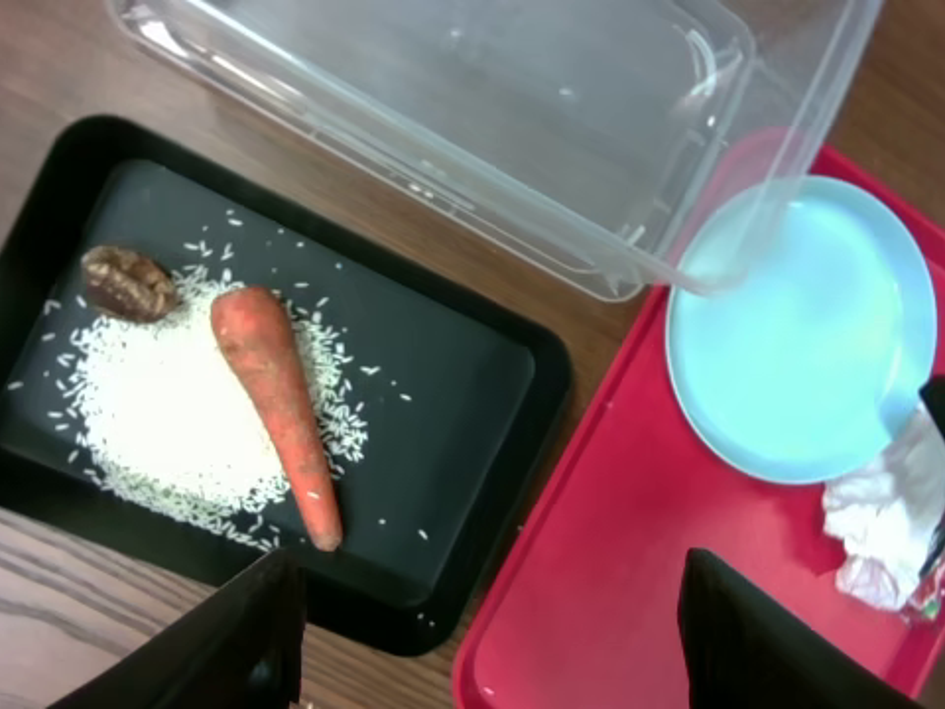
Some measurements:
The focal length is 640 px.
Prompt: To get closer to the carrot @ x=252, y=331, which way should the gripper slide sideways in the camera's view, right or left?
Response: left

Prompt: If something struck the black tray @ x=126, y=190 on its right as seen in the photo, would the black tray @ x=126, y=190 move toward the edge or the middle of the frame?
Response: the edge

